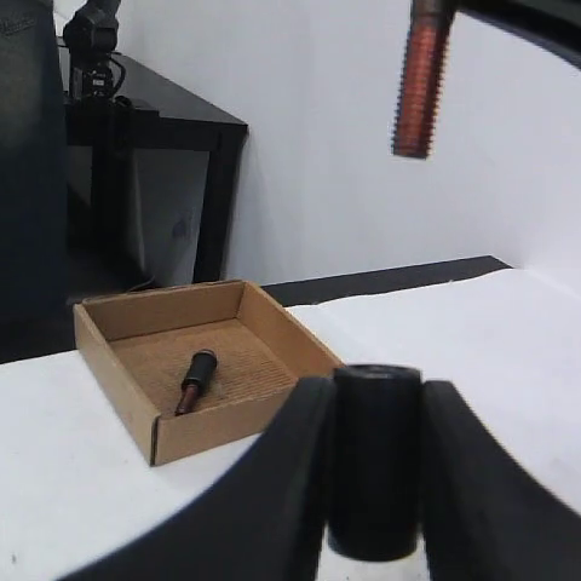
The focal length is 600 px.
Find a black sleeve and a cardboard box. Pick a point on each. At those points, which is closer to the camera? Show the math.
Black sleeve: at (374, 485), depth ~ 10.6 cm
Cardboard box: at (224, 418), depth ~ 40.7 cm
Compare the depths: 10.6 < 40.7
Closer to the camera: black sleeve
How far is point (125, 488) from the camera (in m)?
0.367
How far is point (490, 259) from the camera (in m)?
0.908
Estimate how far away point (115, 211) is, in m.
2.086
